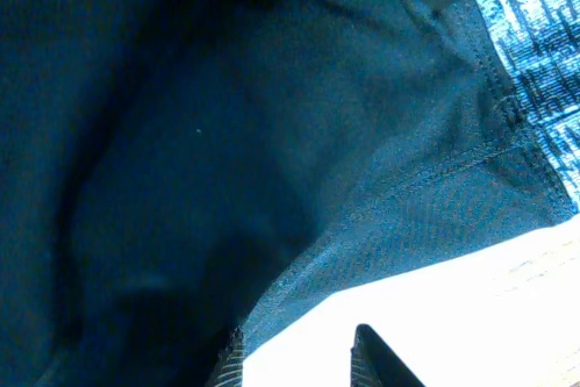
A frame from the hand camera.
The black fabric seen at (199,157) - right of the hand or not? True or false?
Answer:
False.
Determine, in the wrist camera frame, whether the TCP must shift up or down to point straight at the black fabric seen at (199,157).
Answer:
Up.
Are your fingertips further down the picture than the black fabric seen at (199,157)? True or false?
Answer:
True.
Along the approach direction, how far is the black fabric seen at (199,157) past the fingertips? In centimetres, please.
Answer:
4 centimeters.
